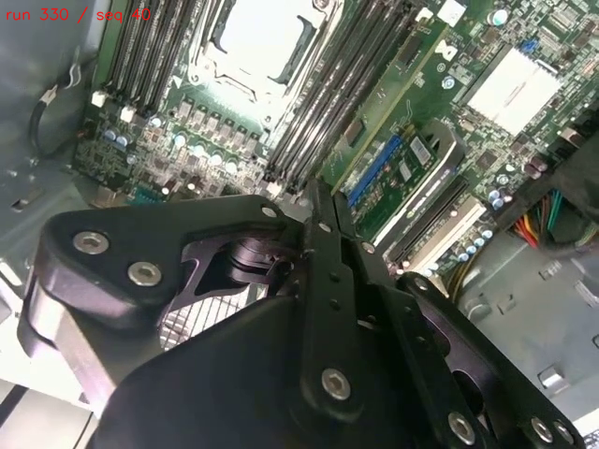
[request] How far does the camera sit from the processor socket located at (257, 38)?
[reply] Estimated at 23.1 cm.
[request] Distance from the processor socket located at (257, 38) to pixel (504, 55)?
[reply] Around 15.3 cm, point to point.
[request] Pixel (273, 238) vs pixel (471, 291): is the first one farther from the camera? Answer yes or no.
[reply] No.
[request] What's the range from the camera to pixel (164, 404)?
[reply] Somewhere near 5.6 cm.
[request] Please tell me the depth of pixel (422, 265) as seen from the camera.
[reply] Estimated at 31.1 cm.
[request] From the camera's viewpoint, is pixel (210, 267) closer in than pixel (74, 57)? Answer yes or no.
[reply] Yes.
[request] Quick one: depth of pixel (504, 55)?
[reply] Pixel (504, 55) sits about 22.8 cm away.
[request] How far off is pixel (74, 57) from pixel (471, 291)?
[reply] Close to 33.5 cm.
